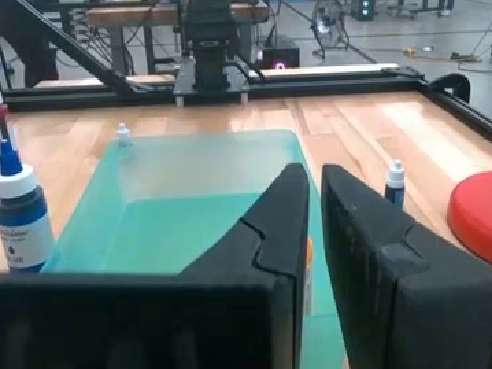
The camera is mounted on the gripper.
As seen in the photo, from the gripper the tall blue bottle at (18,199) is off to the left.
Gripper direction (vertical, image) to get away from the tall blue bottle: up.
